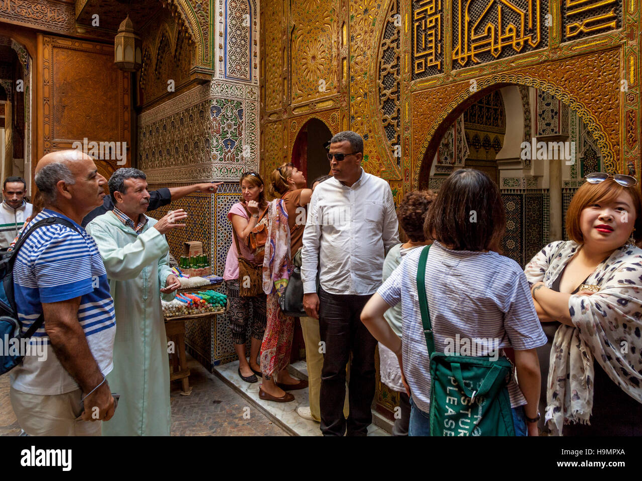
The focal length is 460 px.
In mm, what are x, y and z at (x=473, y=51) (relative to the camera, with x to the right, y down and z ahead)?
(976, -1210, 2957)

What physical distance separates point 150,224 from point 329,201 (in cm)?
115

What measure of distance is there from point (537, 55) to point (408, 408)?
7.22 ft

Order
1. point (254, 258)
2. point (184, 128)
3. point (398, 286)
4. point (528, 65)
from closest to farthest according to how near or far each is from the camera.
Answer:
point (398, 286), point (528, 65), point (254, 258), point (184, 128)

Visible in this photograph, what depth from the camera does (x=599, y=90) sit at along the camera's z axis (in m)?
2.35

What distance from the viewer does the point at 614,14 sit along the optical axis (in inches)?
90.4

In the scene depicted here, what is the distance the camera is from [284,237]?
147 inches

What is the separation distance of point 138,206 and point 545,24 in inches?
99.0

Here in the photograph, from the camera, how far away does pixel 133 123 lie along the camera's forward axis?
277 inches

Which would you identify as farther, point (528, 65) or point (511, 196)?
point (511, 196)

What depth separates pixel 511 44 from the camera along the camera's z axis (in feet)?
8.98

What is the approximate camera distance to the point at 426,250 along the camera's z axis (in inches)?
64.4

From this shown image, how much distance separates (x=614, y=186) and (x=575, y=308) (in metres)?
0.54

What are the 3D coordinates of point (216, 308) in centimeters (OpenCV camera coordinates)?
(-103, 67, 457)

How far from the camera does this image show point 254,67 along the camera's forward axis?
5136 millimetres

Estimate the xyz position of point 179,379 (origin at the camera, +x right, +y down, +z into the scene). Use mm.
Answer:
(-1354, 1328, 4419)

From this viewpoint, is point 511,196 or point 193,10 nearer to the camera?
point 193,10

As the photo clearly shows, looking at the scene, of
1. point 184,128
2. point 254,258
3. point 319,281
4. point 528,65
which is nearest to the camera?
point 528,65

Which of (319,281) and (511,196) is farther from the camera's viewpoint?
(511,196)

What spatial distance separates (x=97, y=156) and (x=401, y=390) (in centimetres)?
580

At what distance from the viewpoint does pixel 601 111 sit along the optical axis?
236 centimetres

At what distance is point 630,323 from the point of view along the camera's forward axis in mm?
1792

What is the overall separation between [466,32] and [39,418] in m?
3.14
